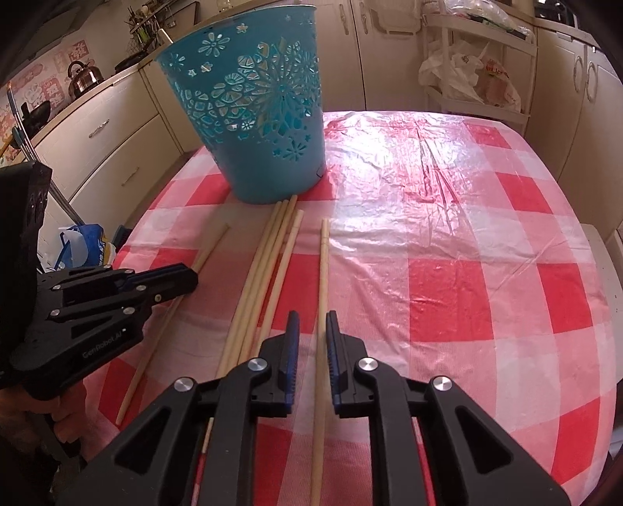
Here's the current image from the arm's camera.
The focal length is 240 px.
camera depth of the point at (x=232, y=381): 2.7 inches
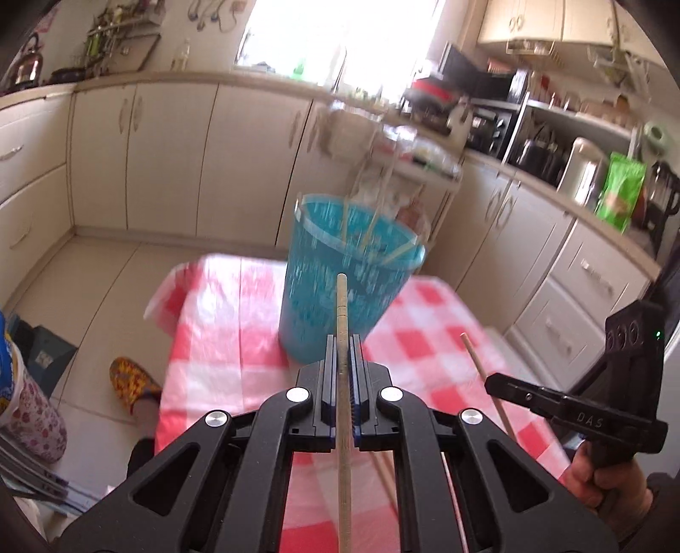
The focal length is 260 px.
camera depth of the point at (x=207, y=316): 11.3 inches
